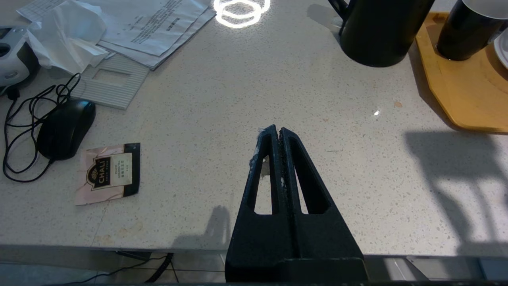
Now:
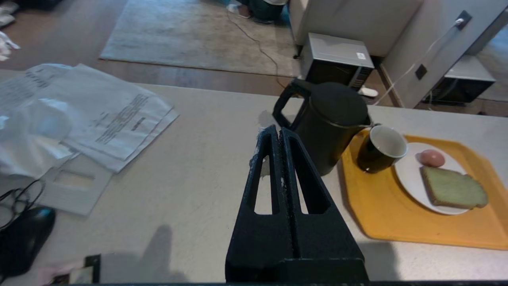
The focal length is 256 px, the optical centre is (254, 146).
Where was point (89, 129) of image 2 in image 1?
[124, 32]
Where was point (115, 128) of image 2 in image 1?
[149, 29]
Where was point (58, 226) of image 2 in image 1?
[98, 117]
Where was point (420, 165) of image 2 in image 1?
out of view
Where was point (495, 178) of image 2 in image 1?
out of view
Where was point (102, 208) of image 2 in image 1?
[140, 102]
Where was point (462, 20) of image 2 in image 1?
out of view
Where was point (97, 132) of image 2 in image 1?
[132, 35]
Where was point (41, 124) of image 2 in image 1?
[77, 26]
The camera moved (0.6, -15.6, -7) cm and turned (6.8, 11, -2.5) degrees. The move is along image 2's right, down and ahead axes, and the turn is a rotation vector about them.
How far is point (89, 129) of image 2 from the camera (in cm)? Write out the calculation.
Same point in image 1: (124, 32)
Lens distortion: small
With the camera's turn undone = (124, 32) rotated by (-6.8, -11, 2.5) degrees = (68, 48)
Disparity in y = 48 - 129 = -81 px
Pixels from centre = 48 - 146 = -98 px
Depth = (focal length * move down - pixels from centre * move ahead) / disparity = (256 * (-15.6) - (-98) * (-7)) / (-81) = (-3993.6 - 686) / (-81) = -4679.6 / (-81) = 57.8 cm
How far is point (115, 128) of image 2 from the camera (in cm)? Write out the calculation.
Same point in image 1: (149, 29)
Lens distortion: small
With the camera's turn undone = (149, 29) rotated by (-6.8, -11, 2.5) degrees = (98, 49)
Disparity in y = 49 - 128 = -79 px
Pixels from centre = 49 - 146 = -97 px
Depth = (focal length * move down - pixels from centre * move ahead) / disparity = (256 * (-15.6) - (-97) * (-7)) / (-79) = (-3993.6 - 679) / (-79) = -4672.6 / (-79) = 59.1 cm
